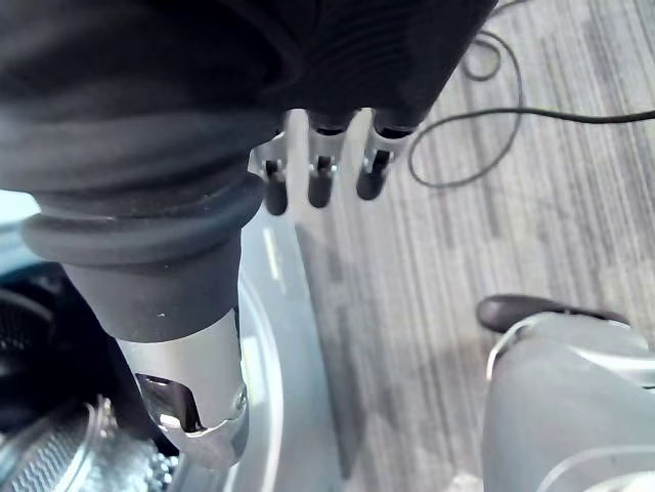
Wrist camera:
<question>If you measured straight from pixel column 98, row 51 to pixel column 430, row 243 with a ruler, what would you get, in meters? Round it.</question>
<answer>Best guess: 0.62 m.</answer>
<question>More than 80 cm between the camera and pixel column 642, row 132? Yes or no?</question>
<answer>no</answer>
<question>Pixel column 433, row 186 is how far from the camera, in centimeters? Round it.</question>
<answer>Pixel column 433, row 186 sits about 61 cm away.</answer>
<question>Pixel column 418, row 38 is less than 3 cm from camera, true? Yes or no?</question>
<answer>no</answer>
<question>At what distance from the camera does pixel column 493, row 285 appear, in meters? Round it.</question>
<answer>I'd say 0.55 m.</answer>
